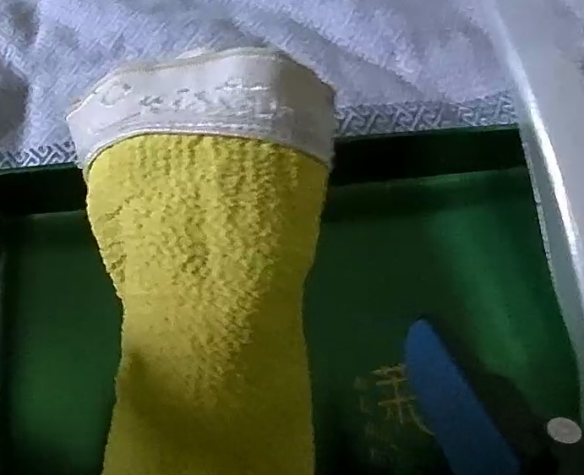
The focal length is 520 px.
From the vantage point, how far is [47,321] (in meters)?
0.18

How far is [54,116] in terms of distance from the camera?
21.5cm

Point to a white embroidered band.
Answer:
(207, 95)

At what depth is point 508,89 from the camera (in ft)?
0.80

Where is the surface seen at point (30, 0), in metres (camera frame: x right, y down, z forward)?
(-0.144, -0.133, 0.246)

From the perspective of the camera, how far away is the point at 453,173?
0.744ft

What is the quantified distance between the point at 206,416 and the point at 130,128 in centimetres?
7.8

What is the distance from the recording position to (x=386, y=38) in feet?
0.87

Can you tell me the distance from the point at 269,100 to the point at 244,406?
0.08 m

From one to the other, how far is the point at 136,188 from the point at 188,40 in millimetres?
142

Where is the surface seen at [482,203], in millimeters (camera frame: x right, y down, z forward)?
(85, -13, 223)

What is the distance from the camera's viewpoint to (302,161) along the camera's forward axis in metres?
0.14

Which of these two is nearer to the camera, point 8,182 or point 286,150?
point 286,150

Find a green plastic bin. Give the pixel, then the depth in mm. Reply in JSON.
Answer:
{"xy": [41, 333], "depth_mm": 174}

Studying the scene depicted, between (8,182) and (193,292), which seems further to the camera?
(8,182)

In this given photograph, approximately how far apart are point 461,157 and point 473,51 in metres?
0.09

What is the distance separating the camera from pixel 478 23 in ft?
0.92

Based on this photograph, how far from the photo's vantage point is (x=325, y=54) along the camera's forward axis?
0.25m

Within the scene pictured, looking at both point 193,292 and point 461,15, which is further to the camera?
point 461,15
